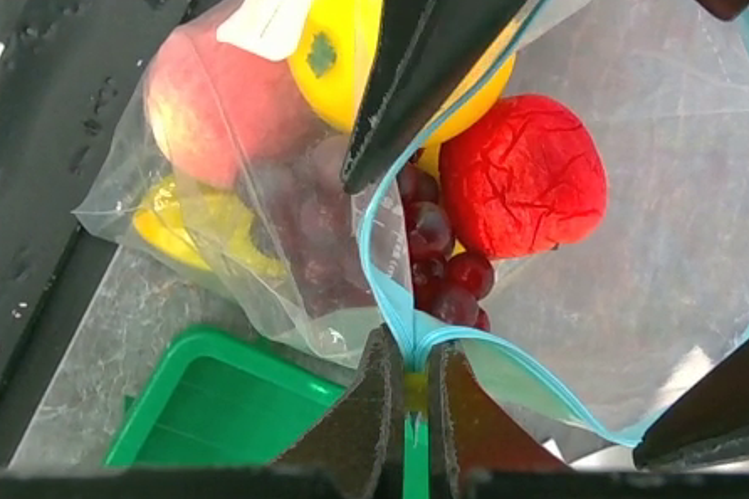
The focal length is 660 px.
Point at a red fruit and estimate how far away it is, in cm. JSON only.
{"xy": [471, 269], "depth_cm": 25.2}
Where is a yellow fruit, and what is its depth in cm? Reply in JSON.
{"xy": [340, 37], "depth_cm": 20.0}
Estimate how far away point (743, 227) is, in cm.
50.1
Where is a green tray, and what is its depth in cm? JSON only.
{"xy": [224, 400], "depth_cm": 36.8}
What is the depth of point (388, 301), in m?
0.135
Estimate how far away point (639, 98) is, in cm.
43.4
